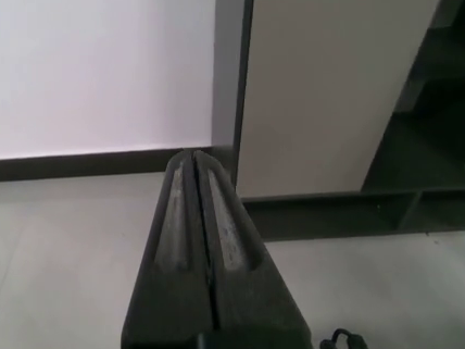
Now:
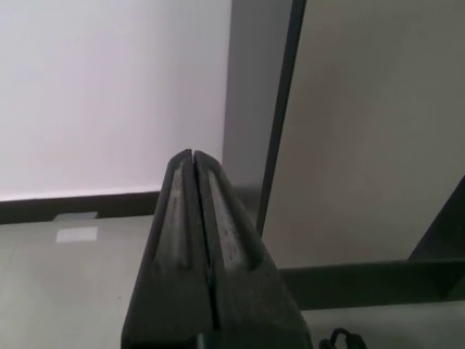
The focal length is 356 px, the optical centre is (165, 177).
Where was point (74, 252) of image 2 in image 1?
[85, 200]
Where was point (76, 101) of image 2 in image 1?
[89, 66]
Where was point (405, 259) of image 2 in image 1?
[359, 189]
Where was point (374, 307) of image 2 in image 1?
[338, 240]
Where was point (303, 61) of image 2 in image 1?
[259, 13]
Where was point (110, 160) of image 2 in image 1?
[116, 120]
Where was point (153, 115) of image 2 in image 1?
[153, 79]
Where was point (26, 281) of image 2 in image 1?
[45, 222]
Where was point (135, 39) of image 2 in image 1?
[138, 13]
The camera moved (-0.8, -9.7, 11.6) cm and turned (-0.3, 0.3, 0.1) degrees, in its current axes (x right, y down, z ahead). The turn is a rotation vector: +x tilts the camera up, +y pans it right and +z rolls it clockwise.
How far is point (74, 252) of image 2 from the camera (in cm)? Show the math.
Match in image 1: (85, 200)
Lens distortion: small
With the camera's turn undone = (85, 200) rotated by (0.3, -0.3, -0.1) degrees = (83, 198)
Disparity in y = 198 - 252 = -54 px
Pixels from centre = 198 - 177 = 21 px
Depth = (focal length * move down - pixels from centre * move ahead) / disparity = (356 * (-9.7) - 21 * 11.6) / (-54) = (-3453.2 - 243.6) / (-54) = -3696.8 / (-54) = 68.5 cm
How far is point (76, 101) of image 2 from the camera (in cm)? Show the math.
Match in image 1: (89, 66)
Lens distortion: small
With the camera's turn undone = (89, 66) rotated by (0.3, -0.3, -0.1) degrees = (87, 64)
Disparity in y = 64 - 101 = -37 px
Pixels from centre = 64 - 177 = -113 px
Depth = (focal length * move down - pixels from centre * move ahead) / disparity = (356 * (-9.7) - (-113) * 11.6) / (-37) = (-3453.2 - (-1310.8)) / (-37) = -2142.4 / (-37) = 57.9 cm
